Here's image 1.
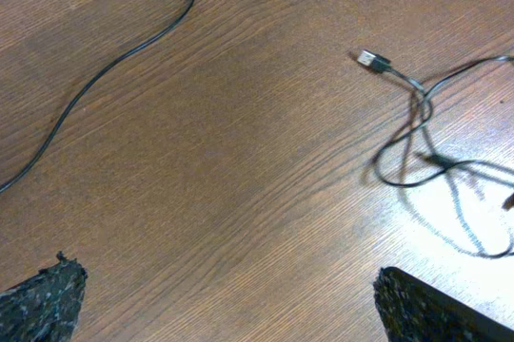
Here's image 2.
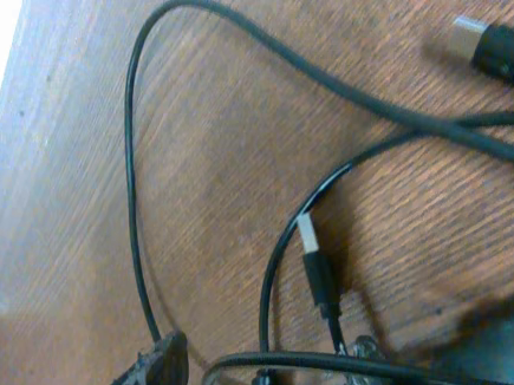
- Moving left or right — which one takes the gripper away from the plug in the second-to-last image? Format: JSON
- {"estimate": "left"}
